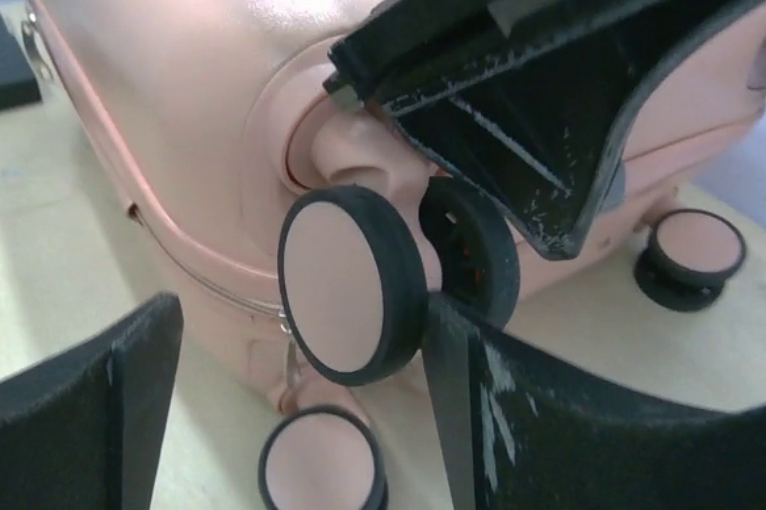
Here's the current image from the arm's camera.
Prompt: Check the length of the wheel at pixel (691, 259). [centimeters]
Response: 6.9 centimetres

